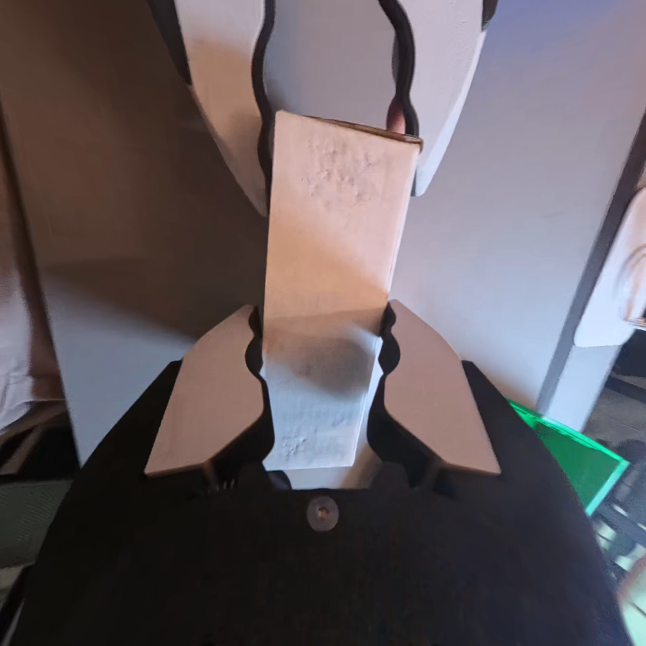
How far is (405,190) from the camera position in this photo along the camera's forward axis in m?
0.102

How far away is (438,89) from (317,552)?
13.7 centimetres

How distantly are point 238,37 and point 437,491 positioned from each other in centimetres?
14.2

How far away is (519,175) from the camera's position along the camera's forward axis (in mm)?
272

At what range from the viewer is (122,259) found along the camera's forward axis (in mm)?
174

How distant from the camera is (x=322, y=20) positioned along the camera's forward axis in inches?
6.81

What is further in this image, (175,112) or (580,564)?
(175,112)

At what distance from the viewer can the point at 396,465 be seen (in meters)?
0.060

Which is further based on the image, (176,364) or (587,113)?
(587,113)

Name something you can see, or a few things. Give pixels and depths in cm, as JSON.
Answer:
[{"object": "box", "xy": [335, 227], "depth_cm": 10.2}]

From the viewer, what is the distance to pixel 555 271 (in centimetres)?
34.3

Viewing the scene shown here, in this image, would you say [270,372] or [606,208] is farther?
[606,208]

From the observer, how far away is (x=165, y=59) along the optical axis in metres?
0.152

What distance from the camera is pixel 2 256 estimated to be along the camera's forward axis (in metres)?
0.142

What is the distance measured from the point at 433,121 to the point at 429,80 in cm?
1.3

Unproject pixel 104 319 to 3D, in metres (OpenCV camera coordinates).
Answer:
(-0.145, -0.003, 0.180)

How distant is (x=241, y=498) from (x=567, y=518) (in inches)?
2.46

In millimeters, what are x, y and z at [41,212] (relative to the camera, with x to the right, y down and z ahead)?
(-159, -63, 153)
